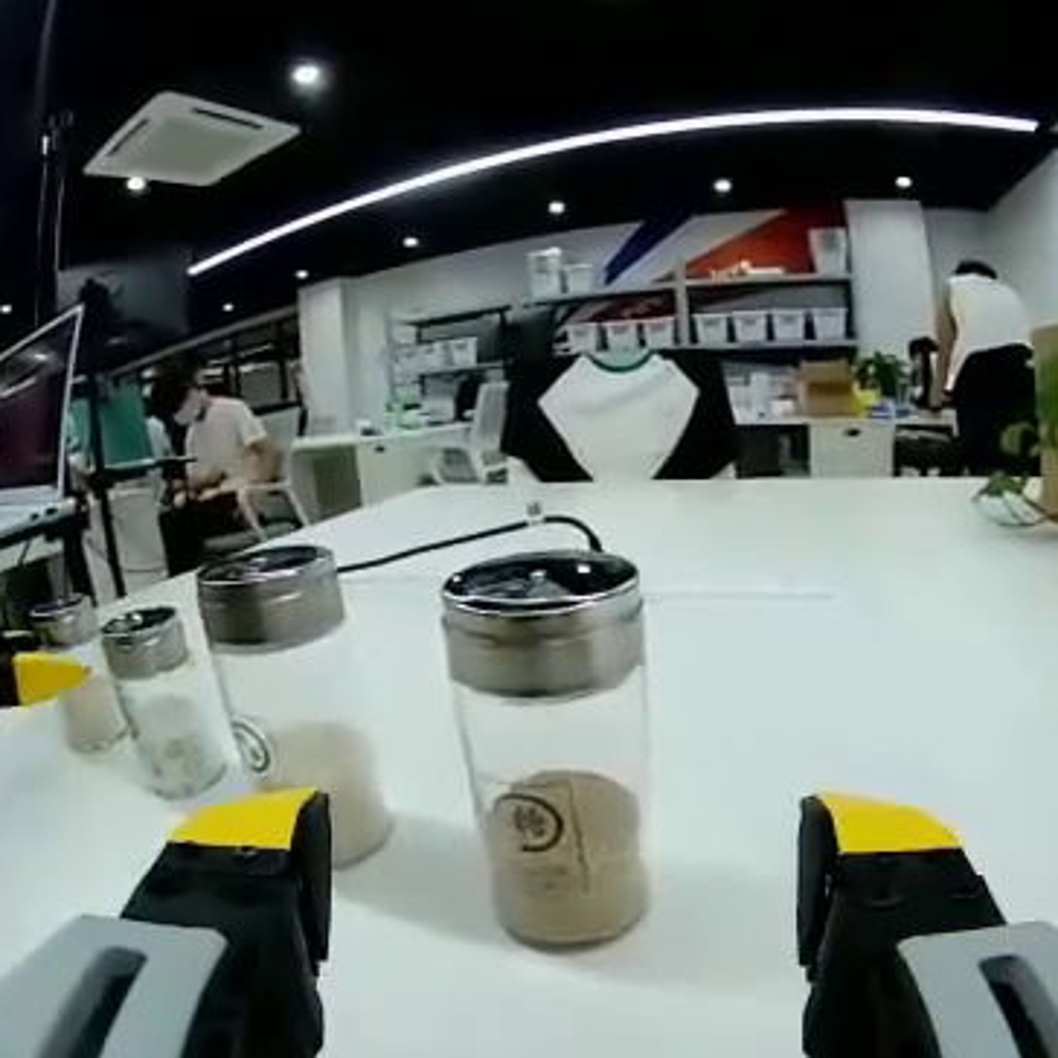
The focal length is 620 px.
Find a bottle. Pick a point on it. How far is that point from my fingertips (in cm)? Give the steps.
Where the fingertips would meet: pixel (615, 776), depth ≈ 12.8 cm
Bottle: pixel (553, 745), depth ≈ 14.8 cm
Forward = object depth - fingertip depth = 14.8 - 12.8 = 2.0 cm
Right of the fingertips ≈ -1.4 cm
Down from the fingertips ≈ 0.0 cm
Distance = sqrt(forward^2 + right^2 + down^2) = sqrt(2.0^2 + (-1.4)^2 + 0.0^2) = 2.4 cm
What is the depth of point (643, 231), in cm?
494.3
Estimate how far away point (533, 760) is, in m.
0.149
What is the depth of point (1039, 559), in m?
0.468
